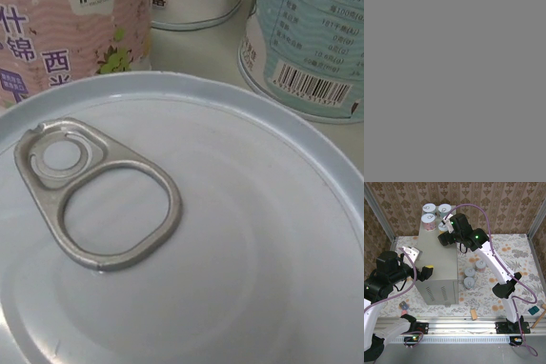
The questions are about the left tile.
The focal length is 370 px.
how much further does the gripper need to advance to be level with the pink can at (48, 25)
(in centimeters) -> 4.9 centimeters.
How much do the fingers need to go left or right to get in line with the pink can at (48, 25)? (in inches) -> 1.4 inches to the left, roughly.
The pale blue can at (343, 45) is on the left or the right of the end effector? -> I'm going with right.
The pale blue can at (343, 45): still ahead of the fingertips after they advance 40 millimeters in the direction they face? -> Yes.
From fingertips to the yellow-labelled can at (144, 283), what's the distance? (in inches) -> I estimate 0.6 inches.
